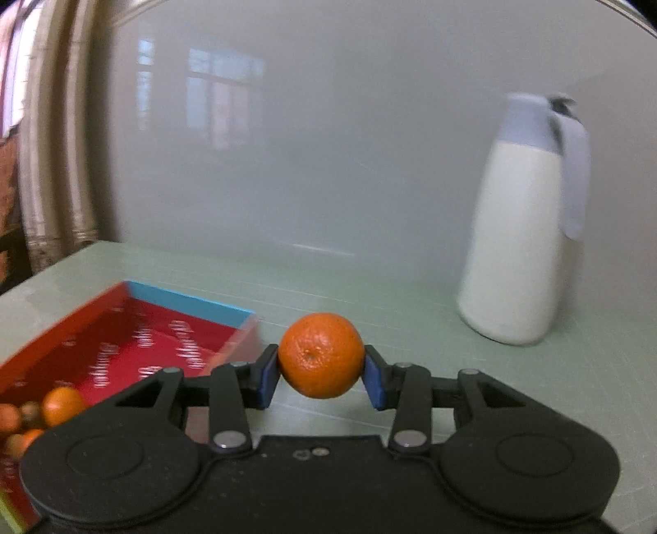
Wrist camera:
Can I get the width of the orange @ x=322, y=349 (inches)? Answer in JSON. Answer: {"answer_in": 1.4}
